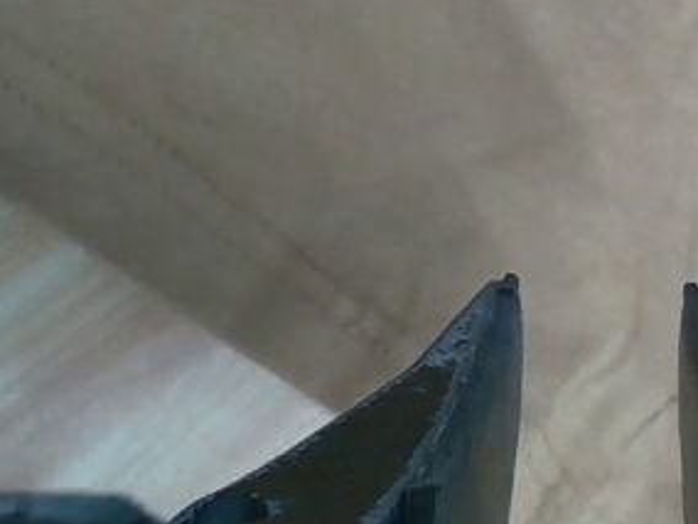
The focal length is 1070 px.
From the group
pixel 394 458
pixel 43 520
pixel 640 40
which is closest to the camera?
pixel 43 520

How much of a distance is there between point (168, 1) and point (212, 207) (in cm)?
2.9

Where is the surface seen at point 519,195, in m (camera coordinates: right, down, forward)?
(0.029, -0.011, 0.177)

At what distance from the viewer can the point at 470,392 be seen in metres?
0.104

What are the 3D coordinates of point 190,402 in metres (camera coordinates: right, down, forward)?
(-0.022, 0.020, 0.168)

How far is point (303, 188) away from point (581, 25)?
52 millimetres

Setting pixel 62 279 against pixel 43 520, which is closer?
pixel 43 520

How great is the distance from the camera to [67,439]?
0.162 m

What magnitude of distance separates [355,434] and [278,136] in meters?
0.071

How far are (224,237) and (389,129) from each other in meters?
0.029

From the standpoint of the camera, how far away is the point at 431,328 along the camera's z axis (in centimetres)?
17.8

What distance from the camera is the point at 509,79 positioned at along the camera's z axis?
0.168 meters

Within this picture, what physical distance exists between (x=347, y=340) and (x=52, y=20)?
0.211 ft

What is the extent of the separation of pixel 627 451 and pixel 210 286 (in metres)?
0.092

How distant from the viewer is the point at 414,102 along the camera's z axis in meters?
0.163

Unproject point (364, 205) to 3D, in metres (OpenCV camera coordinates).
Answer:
(0.003, -0.009, 0.166)

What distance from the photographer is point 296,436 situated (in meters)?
0.177

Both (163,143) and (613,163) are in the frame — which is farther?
(613,163)

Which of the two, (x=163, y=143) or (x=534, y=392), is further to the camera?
(x=534, y=392)

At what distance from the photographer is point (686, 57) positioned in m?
0.178

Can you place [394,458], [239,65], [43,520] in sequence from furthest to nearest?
[239,65] > [394,458] > [43,520]

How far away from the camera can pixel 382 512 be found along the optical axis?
0.251 feet

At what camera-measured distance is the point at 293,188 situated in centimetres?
16.1
